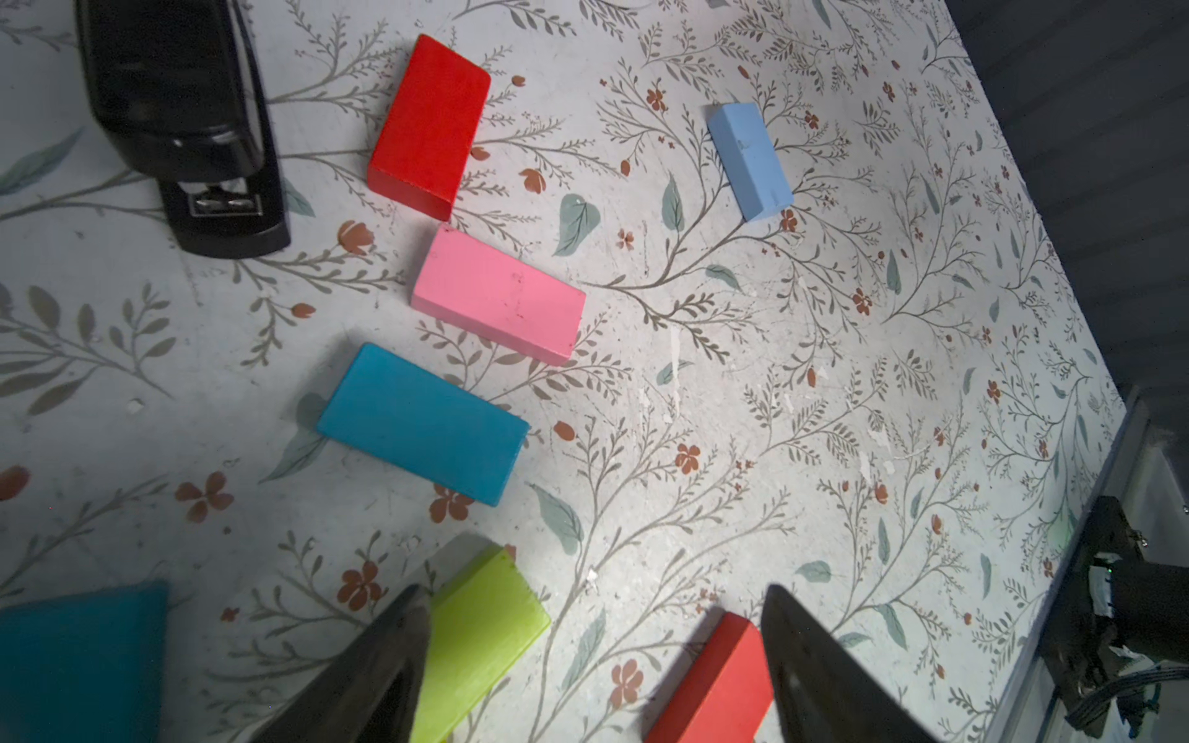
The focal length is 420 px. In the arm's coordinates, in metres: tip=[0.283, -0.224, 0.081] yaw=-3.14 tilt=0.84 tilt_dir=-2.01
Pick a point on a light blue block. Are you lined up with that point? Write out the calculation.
Light blue block: at (398, 413)
Where the gripper would land, going straight down: (527, 571)
Offset right in the picture ≈ -0.045 m
Offset up in the picture ≈ 0.047 m
Picture right, in the arm's axes = (cos(yaw), sin(yaw)) = (cos(-3.14), sin(-3.14)) = (-1.000, -0.002)
Picture up, in the arm's axes = (-sin(yaw), cos(yaw)) = (0.002, -1.000)
Move = offset right × picture right + offset up × picture up = -0.045 × (-1.000, -0.002) + 0.047 × (0.002, -1.000) = (0.045, -0.047) m
Goal = tip + move = (0.283, -0.224) + (0.045, -0.047) = (0.328, -0.271) m
Length of the move = √(0.045² + (-0.047)²) = 0.065 m
Lined up (within 0.02 m)? 0.065 ≥ 0.02, so no
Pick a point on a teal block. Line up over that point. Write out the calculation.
Teal block: at (113, 656)
Where the gripper would land, going straight down: (527, 571)
Offset right in the picture ≈ -0.099 m
Offset up in the picture ≈ -0.010 m
Picture right, in the arm's axes = (cos(yaw), sin(yaw)) = (cos(-3.14), sin(-3.14)) = (-1.000, -0.002)
Picture up, in the arm's axes = (-sin(yaw), cos(yaw)) = (0.002, -1.000)
Move = offset right × picture right + offset up × picture up = -0.099 × (-1.000, -0.002) + (-0.010) × (0.002, -1.000) = (0.099, 0.010) m
Goal = tip + move = (0.283, -0.224) + (0.099, 0.010) = (0.382, -0.214) m
Length of the move = √(0.099² + 0.010²) = 0.100 m
Lined up before the move (within 0.02 m)? 0.100 ≥ 0.02, so no
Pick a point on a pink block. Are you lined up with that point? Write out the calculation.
Pink block: at (477, 287)
Where the gripper would land, going straight down: (527, 571)
Offset right in the picture ≈ -0.024 m
Offset up in the picture ≈ 0.091 m
Picture right, in the arm's axes = (cos(yaw), sin(yaw)) = (cos(-3.14), sin(-3.14)) = (-1.000, -0.002)
Picture up, in the arm's axes = (-sin(yaw), cos(yaw)) = (0.002, -1.000)
Move = offset right × picture right + offset up × picture up = -0.024 × (-1.000, -0.002) + 0.091 × (0.002, -1.000) = (0.024, -0.091) m
Goal = tip + move = (0.283, -0.224) + (0.024, -0.091) = (0.307, -0.315) m
Length of the move = √(0.024² + (-0.091)²) = 0.094 m
Lined up (within 0.02 m)? 0.094 ≥ 0.02, so no
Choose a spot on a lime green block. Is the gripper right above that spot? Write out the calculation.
Lime green block: at (489, 617)
Where the gripper would land, going straight down: (527, 571)
Offset right in the picture ≈ -0.012 m
Offset up in the picture ≈ -0.012 m
Picture right, in the arm's axes = (cos(yaw), sin(yaw)) = (cos(-3.14), sin(-3.14)) = (-1.000, -0.002)
Picture up, in the arm's axes = (-sin(yaw), cos(yaw)) = (0.002, -1.000)
Move = offset right × picture right + offset up × picture up = -0.012 × (-1.000, -0.002) + (-0.012) × (0.002, -1.000) = (0.012, 0.012) m
Goal = tip + move = (0.283, -0.224) + (0.012, 0.012) = (0.295, -0.212) m
Length of the move = √(0.012² + 0.012²) = 0.017 m
Lined up (within 0.02 m)? 0.017 < 0.02, so yes
